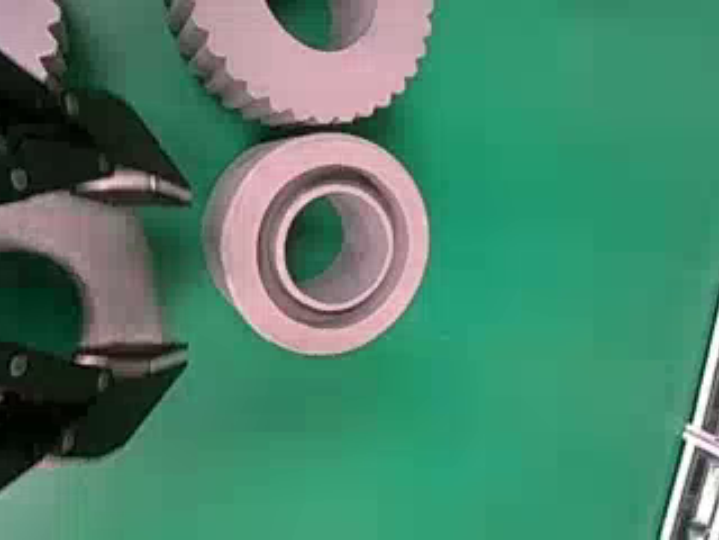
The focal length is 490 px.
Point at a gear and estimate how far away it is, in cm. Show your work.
Pixel: (293, 84)
Edges: (192, 63), (416, 63)
Apparent size = 416 - 192 = 224 px
Real size ≈ 9.4 cm
Depth = focal length · real size / apparent size = 490 · 9.4 / 224 = 20.6 cm
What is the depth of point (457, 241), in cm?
31.1
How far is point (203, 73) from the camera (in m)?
0.204
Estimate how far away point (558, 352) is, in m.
0.379
